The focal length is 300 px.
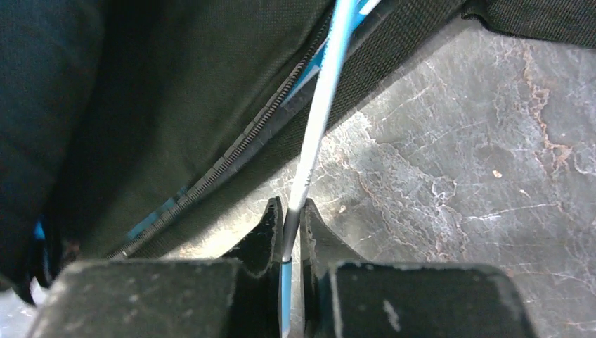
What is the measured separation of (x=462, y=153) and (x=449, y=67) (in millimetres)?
38

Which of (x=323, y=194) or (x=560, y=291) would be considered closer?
(x=560, y=291)

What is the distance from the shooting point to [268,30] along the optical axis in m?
0.164

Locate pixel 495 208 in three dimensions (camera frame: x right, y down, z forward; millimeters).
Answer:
(87, 17, 132)

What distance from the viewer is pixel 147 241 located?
0.240 metres

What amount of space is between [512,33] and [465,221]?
0.263 feet

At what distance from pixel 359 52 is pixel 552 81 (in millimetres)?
78

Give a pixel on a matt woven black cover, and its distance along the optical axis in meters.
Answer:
[140,106], 0.217 meters

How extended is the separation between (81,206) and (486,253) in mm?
287

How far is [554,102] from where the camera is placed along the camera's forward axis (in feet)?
0.383

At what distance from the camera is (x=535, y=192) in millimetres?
124

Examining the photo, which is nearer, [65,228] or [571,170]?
[571,170]

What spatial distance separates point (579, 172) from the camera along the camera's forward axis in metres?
0.116

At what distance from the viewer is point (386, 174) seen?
0.154 metres

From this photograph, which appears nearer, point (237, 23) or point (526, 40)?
point (526, 40)

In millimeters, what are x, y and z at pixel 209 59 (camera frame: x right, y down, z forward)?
(-54, -69, 188)

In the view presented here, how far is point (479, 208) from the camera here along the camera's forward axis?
0.444 ft

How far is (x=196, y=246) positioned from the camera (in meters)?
0.235
